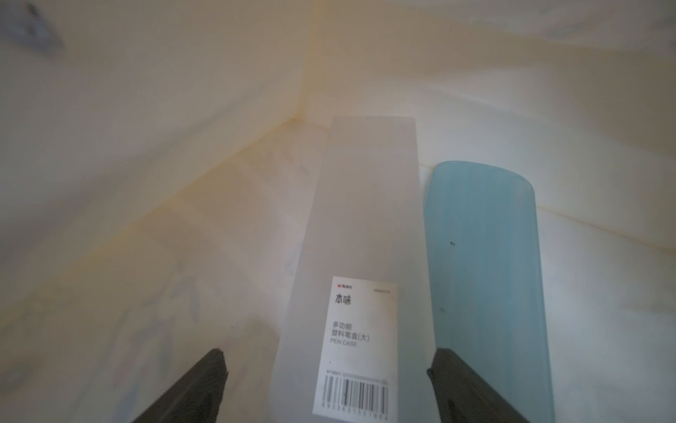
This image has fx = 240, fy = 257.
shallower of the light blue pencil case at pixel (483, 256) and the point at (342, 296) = The point at (342, 296)
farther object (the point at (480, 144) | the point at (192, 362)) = The point at (480, 144)
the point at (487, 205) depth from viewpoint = 0.182 metres
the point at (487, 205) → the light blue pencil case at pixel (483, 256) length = 0.045 metres
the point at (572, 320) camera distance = 0.163 metres
